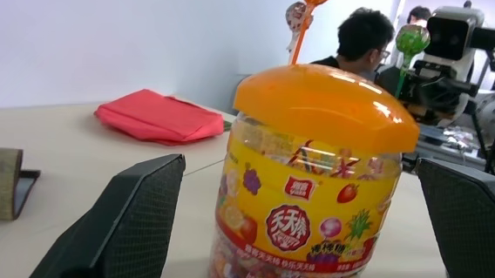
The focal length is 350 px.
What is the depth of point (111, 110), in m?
0.632
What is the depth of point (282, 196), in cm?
20.8
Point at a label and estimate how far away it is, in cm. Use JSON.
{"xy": [297, 220], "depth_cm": 20.9}
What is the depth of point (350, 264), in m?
0.229
